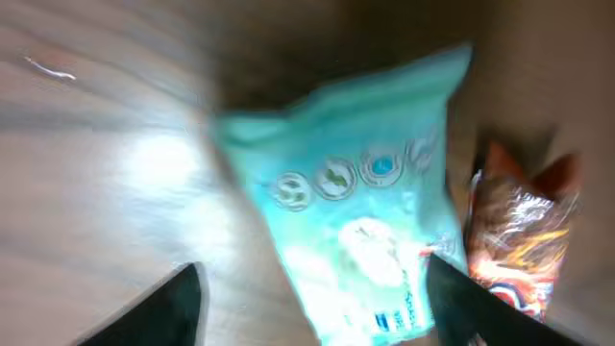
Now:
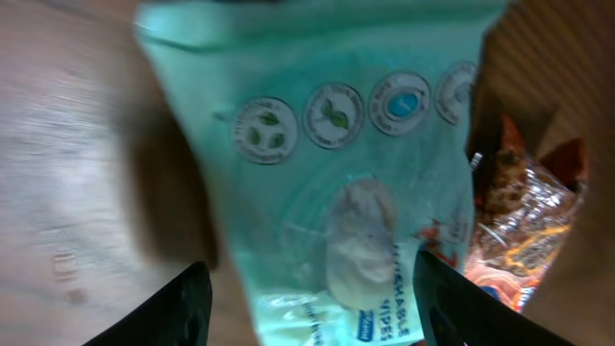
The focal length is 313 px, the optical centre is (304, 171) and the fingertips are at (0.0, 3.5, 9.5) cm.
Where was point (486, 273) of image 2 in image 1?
[499, 272]
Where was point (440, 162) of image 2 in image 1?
[420, 201]
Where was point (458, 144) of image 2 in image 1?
[434, 185]
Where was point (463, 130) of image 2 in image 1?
[434, 172]
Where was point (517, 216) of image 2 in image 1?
[512, 226]
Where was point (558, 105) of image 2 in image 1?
[557, 126]
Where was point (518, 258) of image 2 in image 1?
[525, 259]
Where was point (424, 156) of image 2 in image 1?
[406, 198]
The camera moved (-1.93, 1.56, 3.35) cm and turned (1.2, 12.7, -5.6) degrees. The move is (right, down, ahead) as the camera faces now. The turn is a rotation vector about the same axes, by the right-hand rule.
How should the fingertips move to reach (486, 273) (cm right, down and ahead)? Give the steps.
Match in image 1: (499, 272)
Lens distortion: small
Corrected for the turn = (499, 272) rotated by (-1.2, -12.7, 5.6) degrees = (405, 283)
Shift in x = 405 - 486 = -81 px
Pixels from centre = 405 - 304 = 101 px
Depth = (focal length × move right - pixels from centre × move ahead) / shift = (313 × (-1.93) - 101 × 3.35) / (-81) = (-604.09 - 338.35) / (-81) = -942.44 / (-81) = 11.6 cm
Right of the camera = (x - centre x) × depth / focal length = (486 - 304) × 11.6 / 313 = 6.7 cm
Down from the camera = (y - centre y) × depth / focal length = (273 - 171) × 11.6 / 313 = 3.8 cm
Offset = (right, down, depth) - fingertips = (6.7, 3.8, 11.6) - (0.0, 3.5, 9.5) = (6.7, 0.3, 2.1) cm
If I closed now, would that point be between the fingertips? no
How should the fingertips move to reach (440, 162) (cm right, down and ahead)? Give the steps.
Match in image 1: (420, 201)
Lens distortion: small
Corrected for the turn = (420, 201) rotated by (-1.2, -12.7, 5.6) degrees = (343, 213)
Shift in x = 343 - 440 = -97 px
Pixels from centre = 343 - 304 = 39 px
Depth = (focal length × move right - pixels from centre × move ahead) / shift = (313 × (-1.93) - 39 × 3.35) / (-97) = (-604.09 - 130.65) / (-97) = -734.74 / (-97) = 7.6 cm
Right of the camera = (x - centre x) × depth / focal length = (440 - 304) × 7.6 / 313 = 3.3 cm
Down from the camera = (y - centre y) × depth / focal length = (162 - 171) × 7.6 / 313 = -0.2 cm
Offset = (right, down, depth) - fingertips = (3.3, -0.2, 7.6) - (0.0, 3.5, 9.5) = (3.3, -3.7, -1.9) cm
If I closed now, would that point be between the fingertips? no
